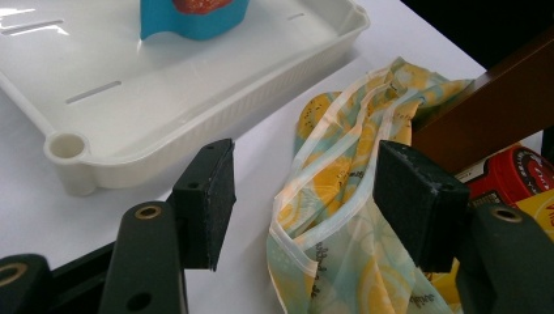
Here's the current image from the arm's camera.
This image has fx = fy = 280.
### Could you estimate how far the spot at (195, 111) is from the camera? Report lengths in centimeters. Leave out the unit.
20.1

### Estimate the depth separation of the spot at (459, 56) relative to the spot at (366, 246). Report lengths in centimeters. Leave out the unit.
32.8

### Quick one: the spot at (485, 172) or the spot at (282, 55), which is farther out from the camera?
spot at (282, 55)

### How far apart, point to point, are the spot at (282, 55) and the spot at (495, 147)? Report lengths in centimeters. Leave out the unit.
19.4

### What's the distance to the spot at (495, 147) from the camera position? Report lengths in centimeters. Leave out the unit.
21.2

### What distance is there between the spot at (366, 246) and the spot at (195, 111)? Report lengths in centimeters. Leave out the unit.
14.3

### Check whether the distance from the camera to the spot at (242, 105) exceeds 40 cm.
No.

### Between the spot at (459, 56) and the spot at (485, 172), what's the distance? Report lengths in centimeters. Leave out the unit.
33.2

